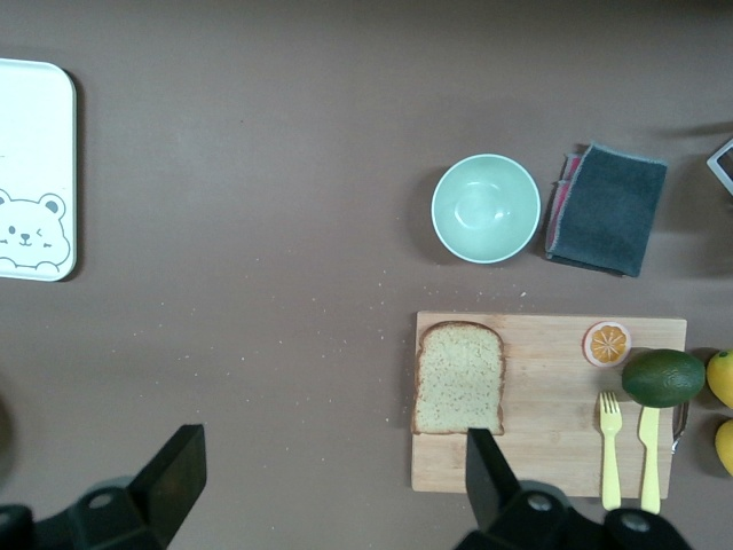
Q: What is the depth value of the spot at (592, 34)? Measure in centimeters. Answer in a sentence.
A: As far as I can tell, the spot at (592, 34) is 51.1 cm from the camera.
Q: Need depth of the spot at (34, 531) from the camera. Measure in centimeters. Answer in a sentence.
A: In this image, the depth of the spot at (34, 531) is roughly 10.1 cm.
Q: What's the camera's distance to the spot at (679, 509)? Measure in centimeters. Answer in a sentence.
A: The spot at (679, 509) is at a depth of 57.8 cm.
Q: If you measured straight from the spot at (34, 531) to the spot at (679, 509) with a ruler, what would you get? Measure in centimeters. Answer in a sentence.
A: The actual distance between the spot at (34, 531) and the spot at (679, 509) is close to 72.4 cm.
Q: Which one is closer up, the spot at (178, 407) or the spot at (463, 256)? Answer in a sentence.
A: The spot at (178, 407) and the spot at (463, 256) differ in depth, and the closer of them is the spot at (463, 256).
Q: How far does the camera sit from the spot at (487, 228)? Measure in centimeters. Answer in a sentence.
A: The picture puts the spot at (487, 228) at a depth of 52.8 cm.
